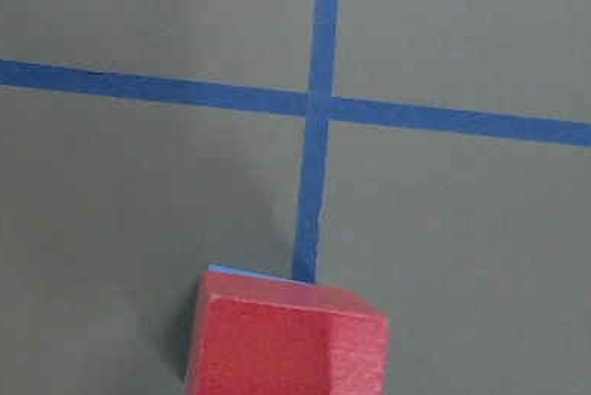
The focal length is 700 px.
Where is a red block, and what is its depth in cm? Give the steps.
Pixel: (286, 367)
Endpoints: (191, 359), (383, 380)
Span in pixels = √((383 − 191)² + (380 − 359)²) = 193 px
True span ≈ 5.7 cm
Distance from the camera = focal length × true span ÷ span in pixels = 700 × 5.7 ÷ 193 = 20.7 cm
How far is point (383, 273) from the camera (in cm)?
29.2
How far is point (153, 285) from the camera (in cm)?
28.4
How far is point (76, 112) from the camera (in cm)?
28.5
